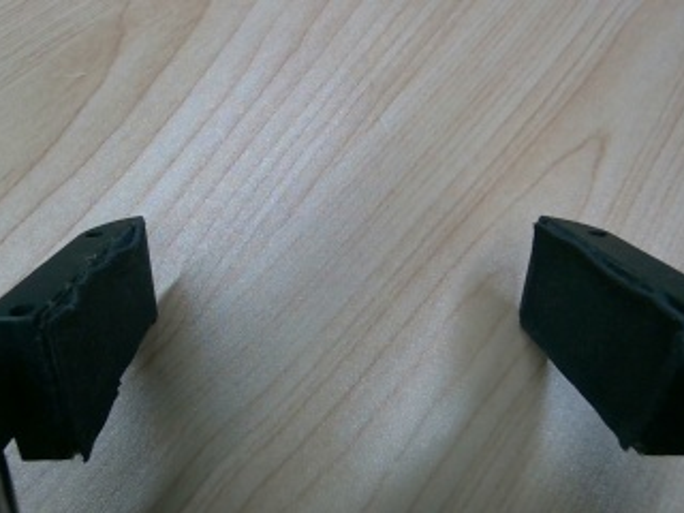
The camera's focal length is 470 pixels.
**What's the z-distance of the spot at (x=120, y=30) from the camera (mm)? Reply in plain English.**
It's about 132 mm away.

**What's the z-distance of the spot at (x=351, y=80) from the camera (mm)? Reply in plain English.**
It's about 129 mm away.

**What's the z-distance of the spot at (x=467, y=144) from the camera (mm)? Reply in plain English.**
It's about 123 mm away.

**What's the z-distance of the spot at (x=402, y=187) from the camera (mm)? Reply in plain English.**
It's about 117 mm away.

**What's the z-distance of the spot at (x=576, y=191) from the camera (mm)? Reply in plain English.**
It's about 120 mm away.

